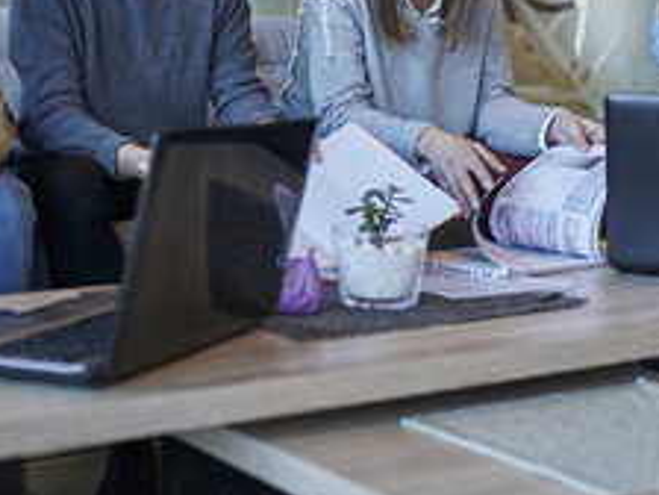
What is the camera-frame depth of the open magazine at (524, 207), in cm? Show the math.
Opposite edges: (434, 255), (605, 255)
True size parallel to the image plane ≈ 24.6 cm
Size in the image = 605 - 434 = 171 px
Focal length ≈ 1340 px
Depth = focal length × true size / size in the image = 1340 × 24.6 / 171 = 192.8 cm
